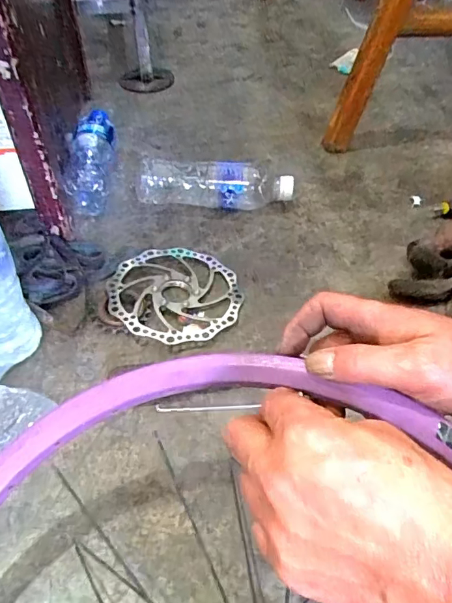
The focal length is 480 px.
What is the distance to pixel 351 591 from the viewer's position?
208 mm

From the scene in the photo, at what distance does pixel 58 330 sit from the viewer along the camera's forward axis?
51.2cm

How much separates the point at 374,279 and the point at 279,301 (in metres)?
0.13

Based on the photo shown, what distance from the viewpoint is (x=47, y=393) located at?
47.2 cm

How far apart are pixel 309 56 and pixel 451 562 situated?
1078mm

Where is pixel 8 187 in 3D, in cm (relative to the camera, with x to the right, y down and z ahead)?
(-27.8, -14.5, 61.1)

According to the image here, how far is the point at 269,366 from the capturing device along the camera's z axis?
12.03 inches

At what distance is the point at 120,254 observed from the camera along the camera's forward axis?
1.974ft

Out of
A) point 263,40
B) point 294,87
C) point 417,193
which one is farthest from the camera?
point 263,40

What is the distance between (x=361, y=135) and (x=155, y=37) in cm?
53.9

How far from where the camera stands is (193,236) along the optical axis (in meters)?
0.63

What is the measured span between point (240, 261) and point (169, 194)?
0.520ft

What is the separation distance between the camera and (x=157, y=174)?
2.141 ft

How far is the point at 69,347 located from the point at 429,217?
507mm

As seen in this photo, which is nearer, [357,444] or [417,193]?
[357,444]

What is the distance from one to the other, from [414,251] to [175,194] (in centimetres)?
32.8

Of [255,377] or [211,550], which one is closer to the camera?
[255,377]

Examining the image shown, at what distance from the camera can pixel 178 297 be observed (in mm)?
554

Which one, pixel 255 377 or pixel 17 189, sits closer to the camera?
pixel 255 377

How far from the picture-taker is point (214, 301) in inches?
21.71

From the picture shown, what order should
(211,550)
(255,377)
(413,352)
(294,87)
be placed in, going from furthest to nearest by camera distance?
(294,87) → (211,550) → (255,377) → (413,352)

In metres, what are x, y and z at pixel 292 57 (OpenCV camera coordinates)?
(0.146, -0.535, 1.048)

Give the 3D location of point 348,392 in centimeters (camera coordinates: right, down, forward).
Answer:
(7.4, 5.5, 28.9)
